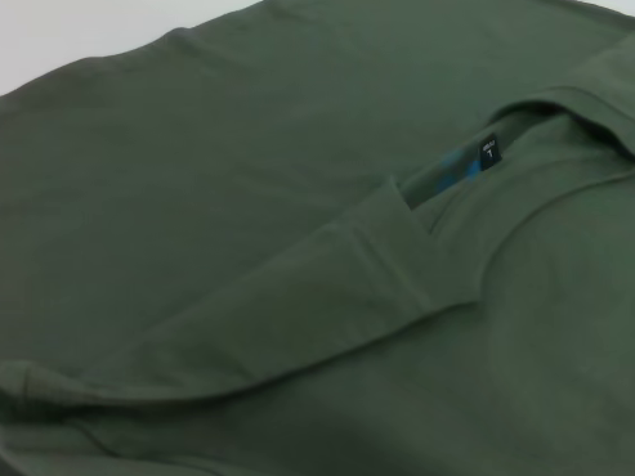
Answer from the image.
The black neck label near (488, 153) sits 41 centimeters from the camera.
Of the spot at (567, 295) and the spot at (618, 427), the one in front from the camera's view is the spot at (618, 427).
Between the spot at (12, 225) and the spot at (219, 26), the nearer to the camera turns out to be the spot at (12, 225).
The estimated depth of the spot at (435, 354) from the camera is 31 centimeters.
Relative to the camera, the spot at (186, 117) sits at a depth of 45 centimeters.
